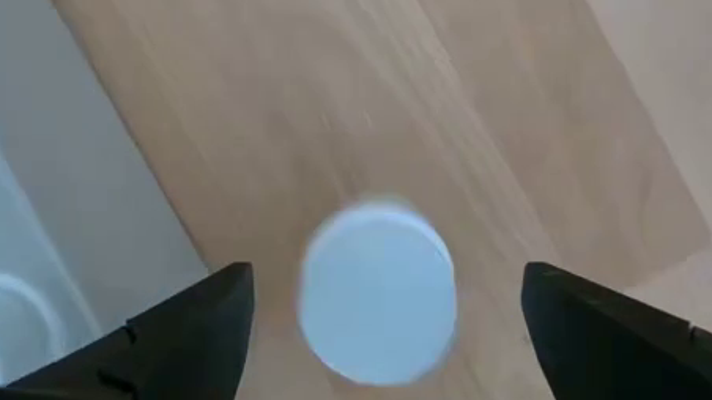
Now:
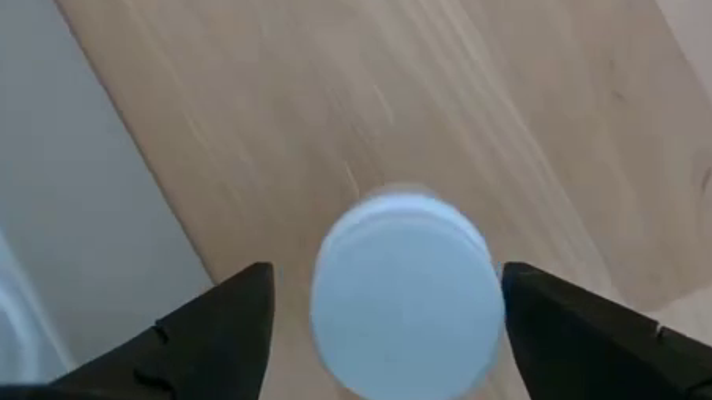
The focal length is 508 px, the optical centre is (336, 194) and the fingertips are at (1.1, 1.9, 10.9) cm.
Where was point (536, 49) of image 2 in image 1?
[500, 72]
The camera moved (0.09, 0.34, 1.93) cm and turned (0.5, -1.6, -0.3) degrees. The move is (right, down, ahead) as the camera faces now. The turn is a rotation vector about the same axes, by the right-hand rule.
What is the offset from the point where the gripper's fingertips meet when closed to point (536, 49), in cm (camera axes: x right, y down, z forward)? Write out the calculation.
Same point in image 1: (500, 72)
Lens distortion: small
Without the rotation = (500, 72) rotated by (-0.5, 1.6, 0.3) degrees = (516, 76)
Parallax in y = 76 − 49 = 27 px
Pixels from centre = 76 − 194 = -118 px
Depth = (focal length × move down − pixels from centre × move ahead) ÷ parallax = (508 × 0.34 − (-118) × 1.93) ÷ 27 = (172.72 − (-227.74)) ÷ 27 = 400.46 ÷ 27 = 14.8 cm
Right of the camera = (x − centre x) × depth ÷ focal length = (536 − 336) × 14.8 ÷ 508 = 5.8 cm
Down from the camera = (y − centre y) × depth ÷ focal length = (49 − 194) × 14.8 ÷ 508 = -4.2 cm
Offset = (right, down, depth) − fingertips = (5.8, -4.2, 14.8) − (1.1, 1.9, 10.9) = (4.7, -6.1, 3.9) cm
Would closing now pinch that exact spot? no
